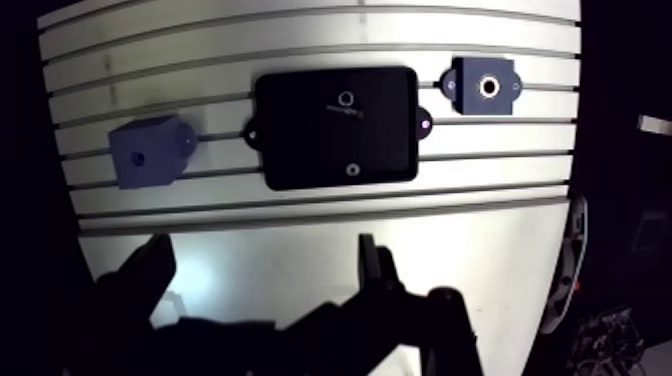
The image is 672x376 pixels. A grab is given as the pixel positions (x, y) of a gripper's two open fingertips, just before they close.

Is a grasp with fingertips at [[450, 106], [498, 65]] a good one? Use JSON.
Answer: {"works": false, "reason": "finger_hits_object"}

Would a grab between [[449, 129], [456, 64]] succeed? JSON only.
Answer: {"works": false, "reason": "finger_hits_object"}

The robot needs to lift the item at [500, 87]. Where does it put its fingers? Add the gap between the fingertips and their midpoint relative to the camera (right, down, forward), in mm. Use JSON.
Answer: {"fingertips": [[474, 118], [475, 51]], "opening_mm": 90, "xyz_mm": [188, -149, 464]}

